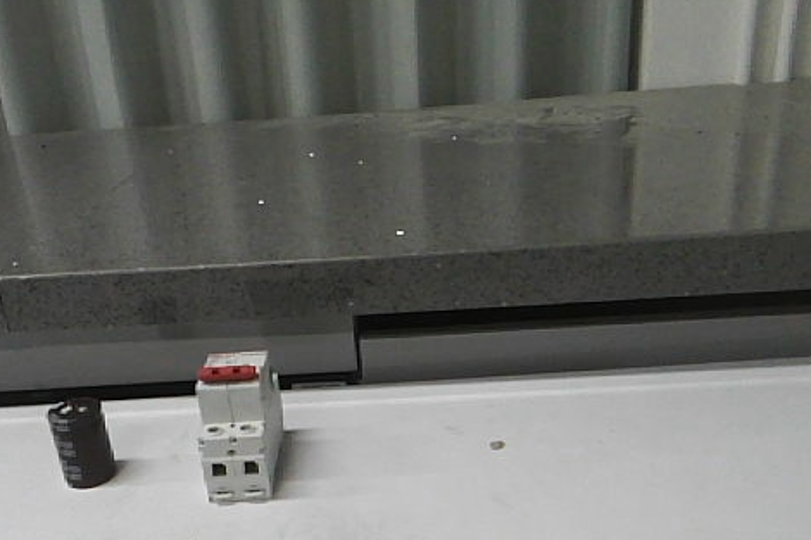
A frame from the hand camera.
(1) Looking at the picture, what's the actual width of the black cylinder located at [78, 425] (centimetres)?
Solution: About 2.8 cm
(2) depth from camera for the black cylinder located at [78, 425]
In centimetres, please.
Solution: About 48.4 cm
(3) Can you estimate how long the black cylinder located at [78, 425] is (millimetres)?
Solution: About 53 mm
